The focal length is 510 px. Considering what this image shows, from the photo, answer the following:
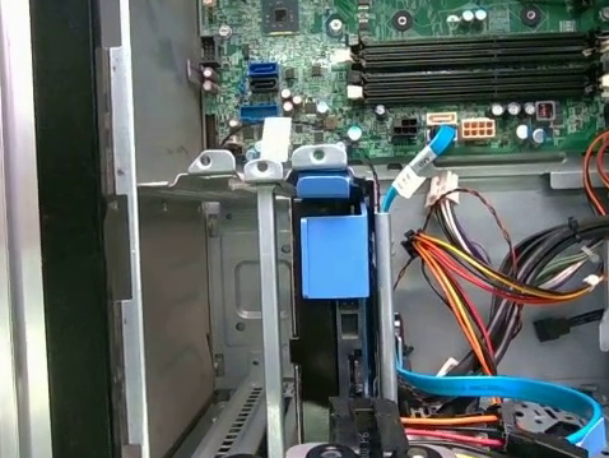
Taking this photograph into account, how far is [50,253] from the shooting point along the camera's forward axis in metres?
0.15

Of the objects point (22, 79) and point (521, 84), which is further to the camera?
point (22, 79)

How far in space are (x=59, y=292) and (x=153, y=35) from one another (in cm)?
14.4

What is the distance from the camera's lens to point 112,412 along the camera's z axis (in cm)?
15.3

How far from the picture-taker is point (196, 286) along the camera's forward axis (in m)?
0.29

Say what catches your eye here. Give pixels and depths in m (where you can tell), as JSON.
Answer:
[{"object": "green motherboard", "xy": [436, 28], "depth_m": 0.291}, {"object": "disk", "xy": [334, 297], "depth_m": 0.161}, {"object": "flat blue cable", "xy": [500, 392]}]

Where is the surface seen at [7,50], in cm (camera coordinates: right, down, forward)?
(-19.3, -11.6, 33.6)

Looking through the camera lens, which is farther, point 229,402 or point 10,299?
point 10,299

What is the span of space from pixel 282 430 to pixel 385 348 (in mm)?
43

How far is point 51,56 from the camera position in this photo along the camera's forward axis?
15.0 cm

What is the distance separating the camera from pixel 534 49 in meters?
0.28

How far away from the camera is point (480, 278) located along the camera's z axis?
22.7 centimetres

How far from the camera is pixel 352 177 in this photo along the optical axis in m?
0.16

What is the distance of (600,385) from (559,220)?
0.350ft

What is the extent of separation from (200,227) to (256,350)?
85 mm

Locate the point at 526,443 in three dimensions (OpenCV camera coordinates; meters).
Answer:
(0.056, 0.054, 0.123)

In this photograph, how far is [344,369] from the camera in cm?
16.5

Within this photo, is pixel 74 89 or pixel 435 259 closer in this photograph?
pixel 74 89
